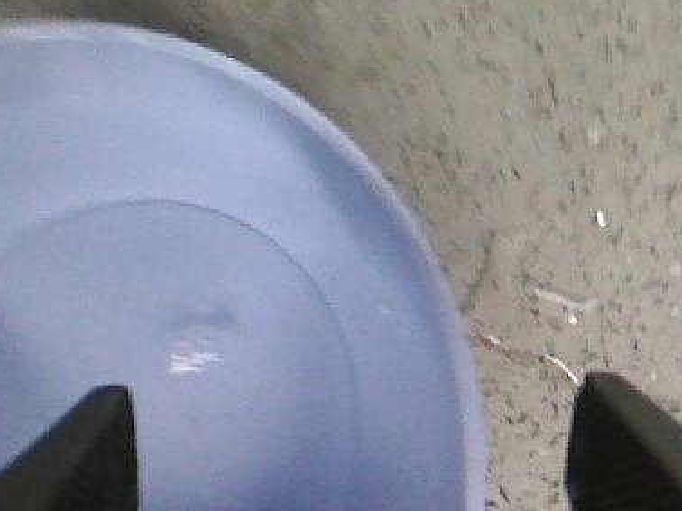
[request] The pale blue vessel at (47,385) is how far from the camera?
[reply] about 21.2 cm
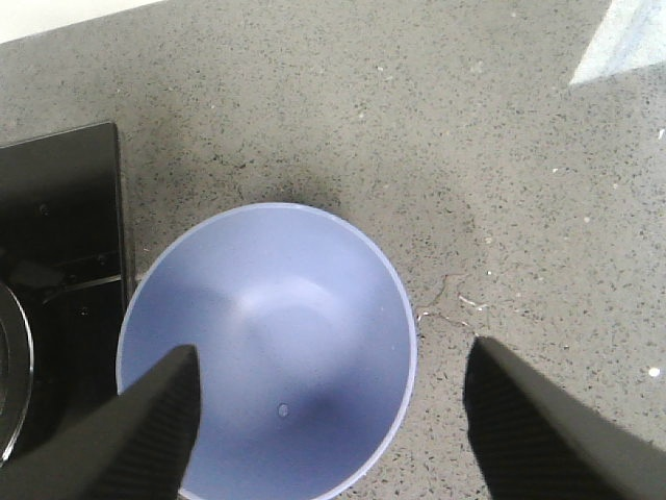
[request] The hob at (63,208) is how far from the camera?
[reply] about 36.8 cm
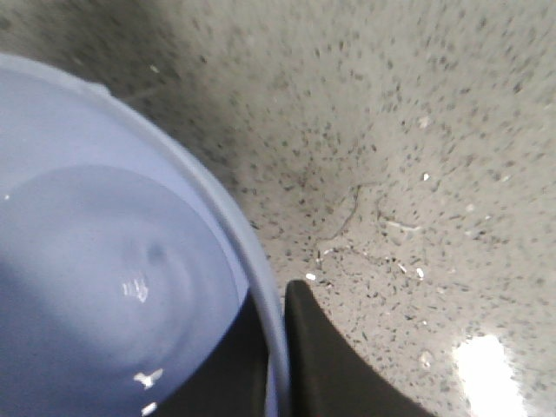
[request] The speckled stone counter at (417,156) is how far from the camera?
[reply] about 17.0 cm
